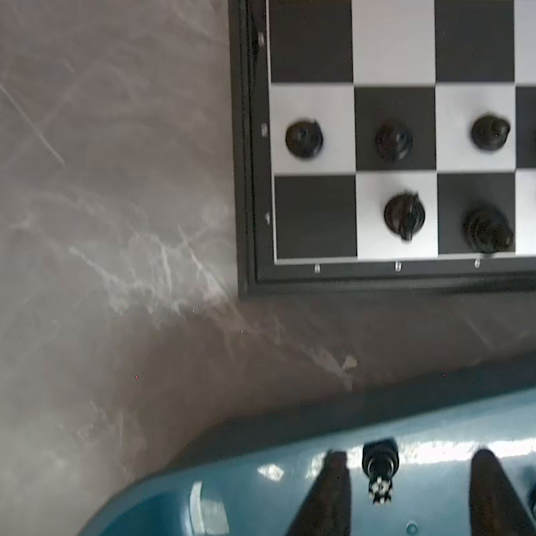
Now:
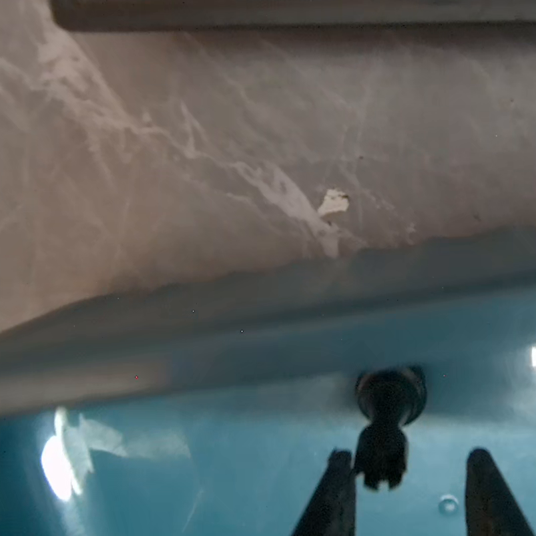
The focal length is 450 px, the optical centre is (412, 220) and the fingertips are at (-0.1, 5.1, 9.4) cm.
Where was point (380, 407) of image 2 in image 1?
[375, 469]
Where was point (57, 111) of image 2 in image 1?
[209, 323]
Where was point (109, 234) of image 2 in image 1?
[229, 386]
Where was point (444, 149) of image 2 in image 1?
[404, 335]
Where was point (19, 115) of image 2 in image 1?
[188, 326]
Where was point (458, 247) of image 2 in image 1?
[412, 384]
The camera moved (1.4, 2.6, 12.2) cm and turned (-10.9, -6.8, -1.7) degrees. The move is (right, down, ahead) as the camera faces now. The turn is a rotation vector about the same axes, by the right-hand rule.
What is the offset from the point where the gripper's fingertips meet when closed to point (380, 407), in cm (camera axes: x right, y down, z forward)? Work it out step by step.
In image 1: (375, 469)
Lens distortion: small
Without the rotation = (375, 469) rotated by (10.9, 6.8, 1.7) degrees = (424, 366)
Shift in x = 424 - 380 = 44 px
Pixels from centre = 424 - 412 = 12 px
Depth = (focal length · move right - pixels from centre · move ahead) / shift = (450 · 1.4 - 12 · 12.2) / 44 = (630 - 146.4) / 44 = 483.6 / 44 = 11.0 cm
Right of the camera ≈ -0.8 cm
Down from the camera ≈ 4.3 cm
From the fingertips = (right, down, depth) - fingertips = (-0.8, 4.3, 11.0) - (-0.1, 5.1, 9.4) = (-0.7, -0.8, 1.6) cm
Between the fingers? no
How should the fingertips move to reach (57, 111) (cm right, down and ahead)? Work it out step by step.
In image 1: (209, 323)
Lens distortion: small
Without the rotation = (209, 323) rotated by (10.9, 6.8, 1.7) degrees = (273, 228)
Shift in x = 273 - 57 = 216 px
Pixels from centre = 273 - 412 = -139 px
Depth = (focal length · move right - pixels from centre · move ahead) / shift = (450 · 1.4 - (-139) · 12.2) / 216 = (630 - (-1695.8)) / 216 = 2325.8 / 216 = 10.8 cm
Right of the camera = (x - centre x) · depth / focal length = (57 - 412) · 10.8 / 450 = -8.5 cm
Down from the camera = (y - centre y) · depth / focal length = (111 - 220) · 10.8 / 450 = -2.6 cm
From the fingertips = (right, down, depth) - fingertips = (-8.5, -2.6, 10.8) - (-0.1, 5.1, 9.4) = (-8.4, -7.7, 1.4) cm
Between the fingers? no
